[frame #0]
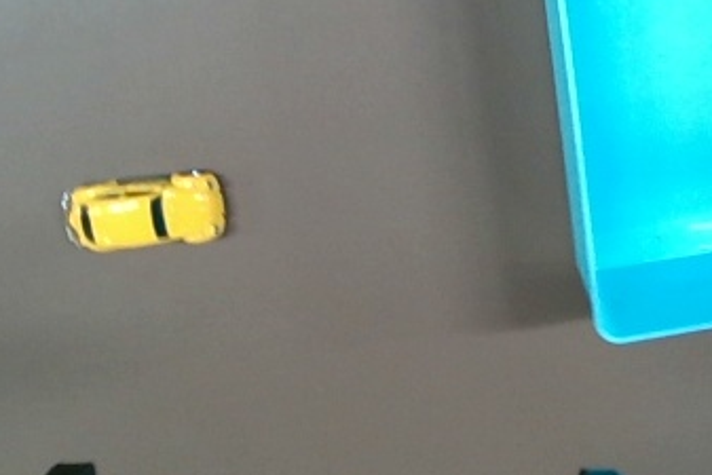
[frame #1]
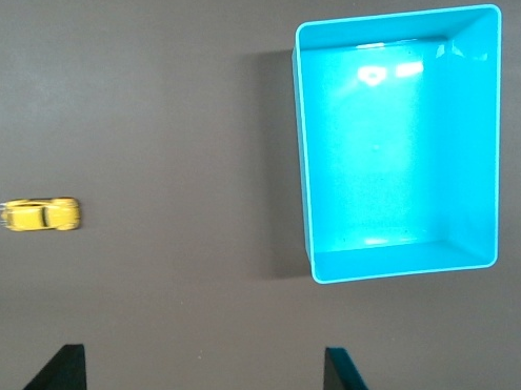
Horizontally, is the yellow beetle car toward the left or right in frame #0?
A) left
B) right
A)
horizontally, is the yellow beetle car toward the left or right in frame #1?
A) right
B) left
B)
